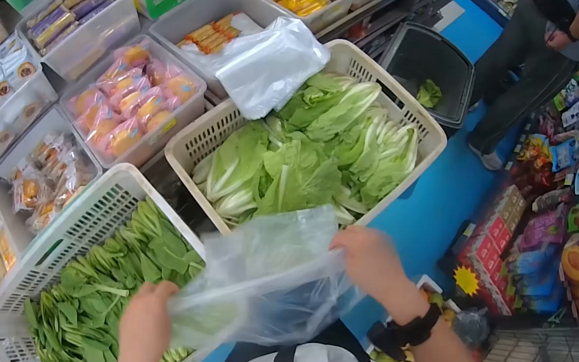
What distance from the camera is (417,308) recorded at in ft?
1.210

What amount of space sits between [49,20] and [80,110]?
31.1 centimetres

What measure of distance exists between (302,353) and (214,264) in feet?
0.678

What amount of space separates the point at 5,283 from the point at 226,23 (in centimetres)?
95.4

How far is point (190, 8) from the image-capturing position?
31.41 inches

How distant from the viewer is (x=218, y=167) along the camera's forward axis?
777 mm

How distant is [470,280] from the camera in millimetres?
1168

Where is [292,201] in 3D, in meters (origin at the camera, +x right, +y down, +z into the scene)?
(0.006, 0.048, 0.750)

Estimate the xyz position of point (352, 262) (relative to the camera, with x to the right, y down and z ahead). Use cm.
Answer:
(8.8, 10.9, 41.5)

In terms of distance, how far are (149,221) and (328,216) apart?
0.440 metres

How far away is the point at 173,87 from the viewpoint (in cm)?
68.2

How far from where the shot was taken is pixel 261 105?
74.0cm

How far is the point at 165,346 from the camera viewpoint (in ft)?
1.133

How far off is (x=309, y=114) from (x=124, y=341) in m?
0.652

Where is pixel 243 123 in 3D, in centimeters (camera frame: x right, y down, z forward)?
(-12.2, -15.6, 83.6)

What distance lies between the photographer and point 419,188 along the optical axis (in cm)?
159.9

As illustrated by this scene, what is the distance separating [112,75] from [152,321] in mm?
635

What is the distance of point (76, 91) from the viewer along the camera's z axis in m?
0.669
